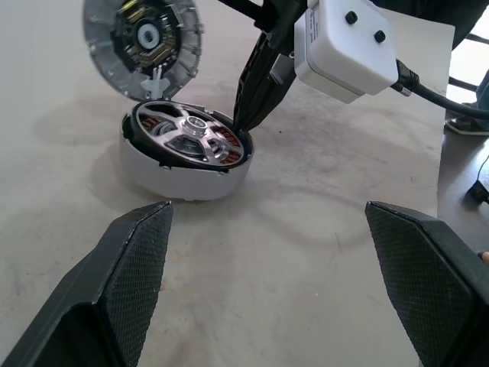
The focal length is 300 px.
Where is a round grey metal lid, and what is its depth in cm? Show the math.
Position in the image: (145, 42)
Opposite edges: (89, 50), (201, 50)
Span in pixels = 201 - 89 = 112 px
Actual span: about 7.4 cm
Depth = focal length * actual span / span in pixels = 300 * 7.4 / 112 = 19.8 cm
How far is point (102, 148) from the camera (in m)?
0.242
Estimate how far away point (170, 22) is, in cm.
20.0
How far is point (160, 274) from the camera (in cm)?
9.1
